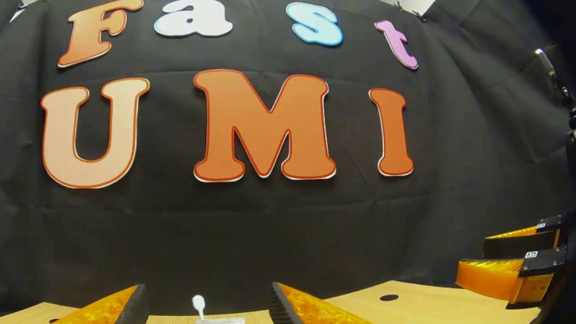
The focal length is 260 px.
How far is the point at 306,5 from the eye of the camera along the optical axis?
2.599 feet

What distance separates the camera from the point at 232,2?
2.358ft

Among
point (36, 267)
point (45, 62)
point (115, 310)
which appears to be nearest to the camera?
point (115, 310)

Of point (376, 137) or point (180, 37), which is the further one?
point (376, 137)

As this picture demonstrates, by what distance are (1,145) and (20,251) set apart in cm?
36.8

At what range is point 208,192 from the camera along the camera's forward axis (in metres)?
0.571

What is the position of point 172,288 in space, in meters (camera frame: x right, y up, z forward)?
(-0.271, -0.373, 0.513)

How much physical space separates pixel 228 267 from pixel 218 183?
25.0 centimetres

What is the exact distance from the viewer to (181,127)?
22.28 inches

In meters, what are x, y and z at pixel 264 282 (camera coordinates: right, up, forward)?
(-0.042, -0.367, 0.609)

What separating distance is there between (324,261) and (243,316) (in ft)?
0.936

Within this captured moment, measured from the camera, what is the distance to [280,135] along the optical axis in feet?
2.135

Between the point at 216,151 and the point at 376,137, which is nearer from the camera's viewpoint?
the point at 216,151

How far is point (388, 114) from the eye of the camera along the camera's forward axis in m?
0.803

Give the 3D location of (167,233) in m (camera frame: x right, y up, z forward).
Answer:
(-0.280, -0.197, 0.527)

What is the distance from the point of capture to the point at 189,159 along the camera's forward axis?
0.562 meters

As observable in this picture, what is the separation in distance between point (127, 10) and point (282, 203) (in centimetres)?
89.9

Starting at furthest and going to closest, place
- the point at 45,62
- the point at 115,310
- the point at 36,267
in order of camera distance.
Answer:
the point at 45,62
the point at 36,267
the point at 115,310

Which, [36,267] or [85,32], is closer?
[36,267]

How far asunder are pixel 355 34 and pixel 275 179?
2.339ft

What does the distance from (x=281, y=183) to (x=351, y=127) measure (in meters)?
0.297

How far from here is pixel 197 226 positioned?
0.557m

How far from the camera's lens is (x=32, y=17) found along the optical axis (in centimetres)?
43.8
